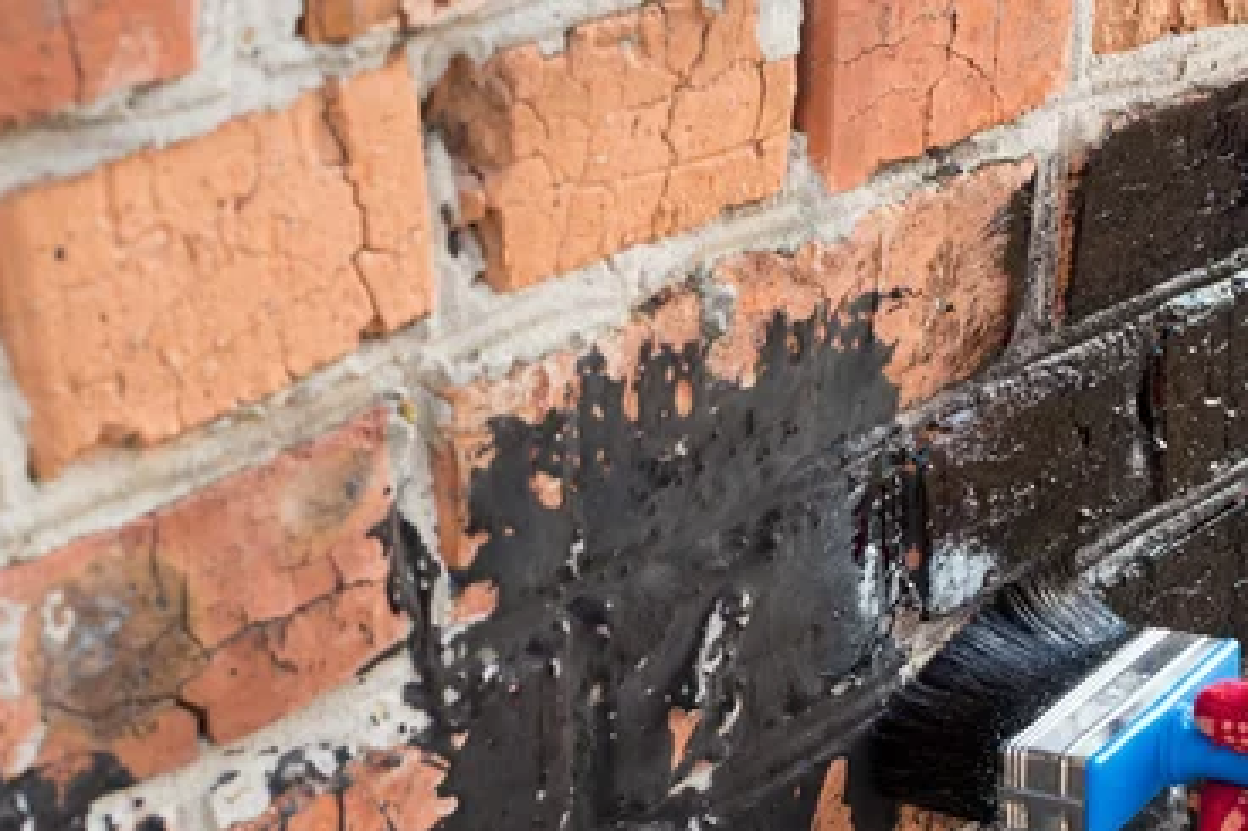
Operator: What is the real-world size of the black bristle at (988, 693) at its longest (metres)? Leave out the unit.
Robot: 0.098
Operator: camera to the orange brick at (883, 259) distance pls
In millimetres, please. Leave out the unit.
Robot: 1171
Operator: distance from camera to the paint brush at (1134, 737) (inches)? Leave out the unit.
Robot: 48.3
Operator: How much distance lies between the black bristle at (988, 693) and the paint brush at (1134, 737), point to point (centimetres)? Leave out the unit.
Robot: 5.8
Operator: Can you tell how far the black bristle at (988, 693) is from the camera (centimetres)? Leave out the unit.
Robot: 125.5
